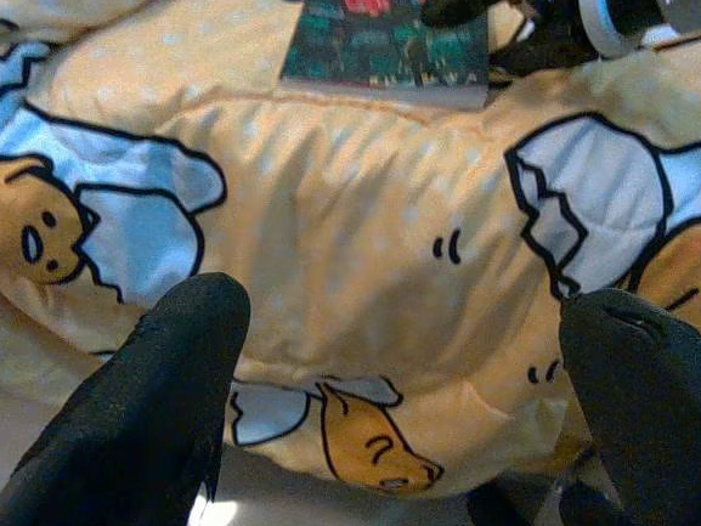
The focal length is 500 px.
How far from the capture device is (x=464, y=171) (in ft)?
1.004

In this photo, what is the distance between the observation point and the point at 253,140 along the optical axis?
0.319 m

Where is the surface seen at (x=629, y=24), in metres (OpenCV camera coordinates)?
(0.146, -0.124, 0.256)

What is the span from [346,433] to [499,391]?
0.607ft

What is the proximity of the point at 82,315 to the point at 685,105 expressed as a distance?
46.8 cm

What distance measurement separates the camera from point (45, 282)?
1.218ft

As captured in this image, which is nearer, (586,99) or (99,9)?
(586,99)

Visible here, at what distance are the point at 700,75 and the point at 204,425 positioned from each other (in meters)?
0.382

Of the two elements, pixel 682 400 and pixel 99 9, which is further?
pixel 99 9

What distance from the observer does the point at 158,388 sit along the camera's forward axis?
6.4 cm

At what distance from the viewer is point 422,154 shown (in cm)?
31.1

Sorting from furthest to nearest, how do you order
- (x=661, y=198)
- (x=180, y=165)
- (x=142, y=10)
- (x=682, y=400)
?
(x=142, y=10), (x=180, y=165), (x=661, y=198), (x=682, y=400)

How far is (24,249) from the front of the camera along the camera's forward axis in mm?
344

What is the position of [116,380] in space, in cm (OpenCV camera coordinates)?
(-3.0, 1.5, 6.4)

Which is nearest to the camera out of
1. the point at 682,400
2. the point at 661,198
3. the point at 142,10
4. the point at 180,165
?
the point at 682,400

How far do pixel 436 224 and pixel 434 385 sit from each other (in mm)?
172

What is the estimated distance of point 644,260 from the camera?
0.300m

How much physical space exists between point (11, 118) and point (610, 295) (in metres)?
0.383

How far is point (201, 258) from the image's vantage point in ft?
1.207

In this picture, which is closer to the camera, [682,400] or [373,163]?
[682,400]

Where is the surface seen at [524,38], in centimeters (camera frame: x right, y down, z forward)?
(10.9, -14.1, 31.0)

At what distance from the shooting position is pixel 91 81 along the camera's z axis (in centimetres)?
33.8

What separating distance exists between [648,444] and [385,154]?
25.9cm
